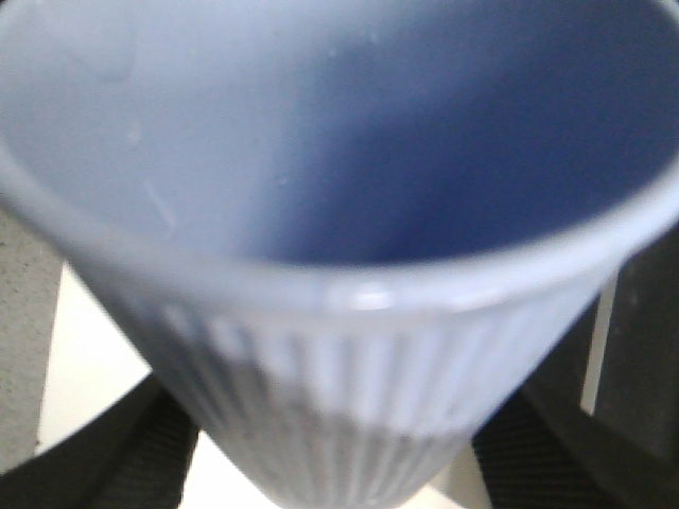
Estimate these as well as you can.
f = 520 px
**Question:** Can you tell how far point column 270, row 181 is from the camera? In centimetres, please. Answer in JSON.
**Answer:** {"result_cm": 11.9}

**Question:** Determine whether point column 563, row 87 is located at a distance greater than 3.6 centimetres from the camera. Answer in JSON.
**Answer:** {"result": true}

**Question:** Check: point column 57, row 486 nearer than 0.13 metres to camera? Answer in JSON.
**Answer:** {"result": true}

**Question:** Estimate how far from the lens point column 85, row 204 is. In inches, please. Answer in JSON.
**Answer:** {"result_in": 3.2}

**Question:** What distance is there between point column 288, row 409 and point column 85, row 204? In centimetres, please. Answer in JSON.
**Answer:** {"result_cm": 4.5}

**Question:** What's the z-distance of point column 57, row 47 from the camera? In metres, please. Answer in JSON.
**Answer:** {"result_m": 0.075}

